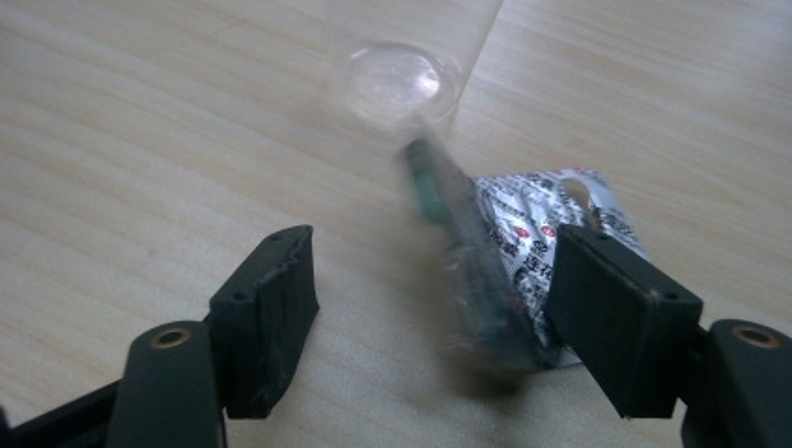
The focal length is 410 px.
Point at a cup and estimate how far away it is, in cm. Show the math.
Pixel: (408, 42)
Endpoints: (333, 65), (473, 65)
Span in pixels = 473 - 333 = 140 px
Actual span: about 5.7 cm
Distance from the camera = focal length * actual span / span in pixels = 410 * 5.7 / 140 = 16.7 cm
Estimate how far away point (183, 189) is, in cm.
12.0
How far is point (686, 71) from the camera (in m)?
0.185
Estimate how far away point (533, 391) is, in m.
0.106
